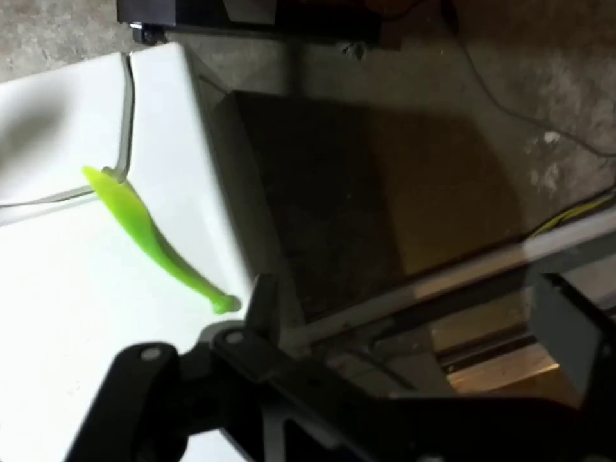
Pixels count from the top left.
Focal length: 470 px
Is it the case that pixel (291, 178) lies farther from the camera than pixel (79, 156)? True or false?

true

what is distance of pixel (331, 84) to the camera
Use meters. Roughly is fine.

about 1.3 m

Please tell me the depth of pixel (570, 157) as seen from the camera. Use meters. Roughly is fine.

about 1.4 m

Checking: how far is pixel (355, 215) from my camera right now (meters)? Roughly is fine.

about 1.4 m

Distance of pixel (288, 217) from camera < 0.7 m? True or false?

false

